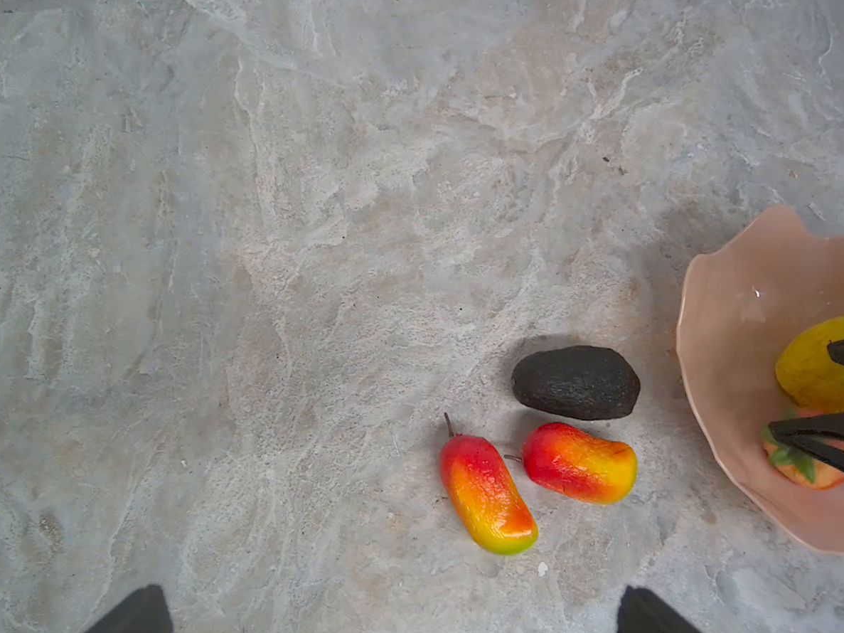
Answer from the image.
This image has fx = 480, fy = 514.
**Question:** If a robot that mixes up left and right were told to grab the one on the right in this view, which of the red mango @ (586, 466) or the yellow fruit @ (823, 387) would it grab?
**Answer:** The red mango.

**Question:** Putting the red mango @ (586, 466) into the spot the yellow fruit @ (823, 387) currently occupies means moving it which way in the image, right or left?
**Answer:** Right.

